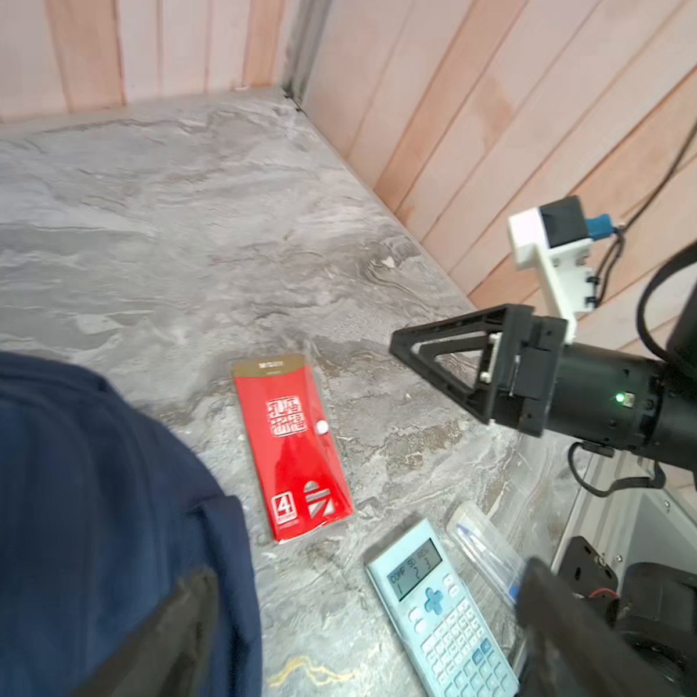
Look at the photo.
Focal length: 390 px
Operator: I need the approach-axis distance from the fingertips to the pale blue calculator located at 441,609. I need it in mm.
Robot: 161 millimetres along the approach axis.
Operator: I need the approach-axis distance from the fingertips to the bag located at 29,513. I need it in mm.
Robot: 90 millimetres along the approach axis.
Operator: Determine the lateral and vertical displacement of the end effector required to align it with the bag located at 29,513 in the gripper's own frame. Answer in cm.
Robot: Move the gripper 17.5 centimetres left and 7.2 centimetres down.
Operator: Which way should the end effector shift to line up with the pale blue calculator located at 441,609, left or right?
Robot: I'd say right.
